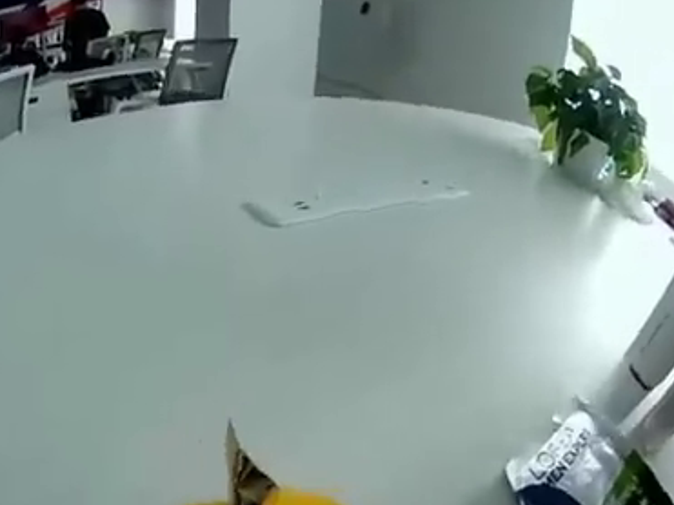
What's the 3D distance the spot at [331, 153] to the spot at [120, 289]?
A) 3.5 cm
B) 7.6 cm
C) 16.7 cm
D) 36.5 cm
D) 36.5 cm
What's the 3D distance the spot at [280, 146] to the spot at [556, 405]?
A) 20.3 cm
B) 30.5 cm
C) 45.6 cm
C) 45.6 cm
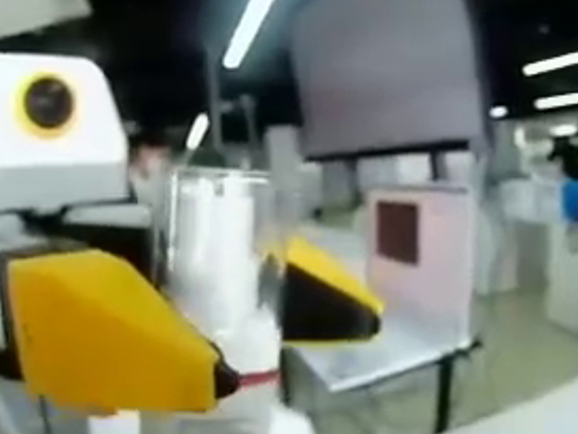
What's the 3D distance the spot at [492, 130] to the spot at [519, 360]?
A) 439.3 cm
B) 238.8 cm
B) 238.8 cm
What's the 3D distance the spot at [24, 96] to the spot at [380, 79]?
A) 65.2 cm
B) 267.9 cm
C) 132.1 cm
D) 543.2 cm
A) 65.2 cm
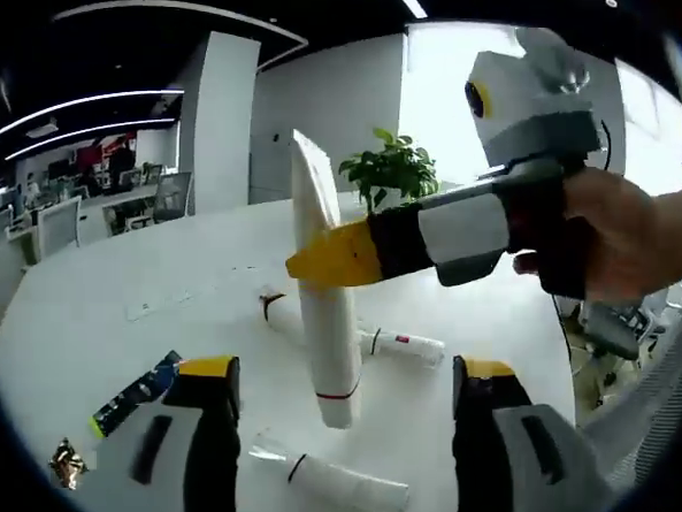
What's the 3D distance the plant at [390, 170] to the spot at [419, 138]?
A) 171.4 cm
B) 320.6 cm
A) 171.4 cm
What's the 3D distance the spot at [254, 254] to the spot at [496, 93]?
A) 52.6 cm
B) 149.4 cm
C) 88.6 cm
D) 251.7 cm
A) 52.6 cm
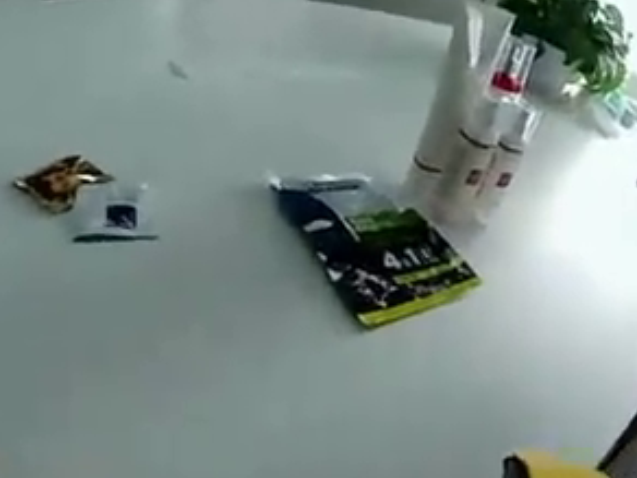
What's the 3D distance the small dark packet at [118, 212] to the potted plant at [572, 16]?
A) 70.4 cm
B) 103.7 cm
B) 103.7 cm
What's the 3D distance the dark green sachet at [376, 249] to the spot at [177, 465]?
A) 20.7 cm
B) 37.0 cm
A) 20.7 cm
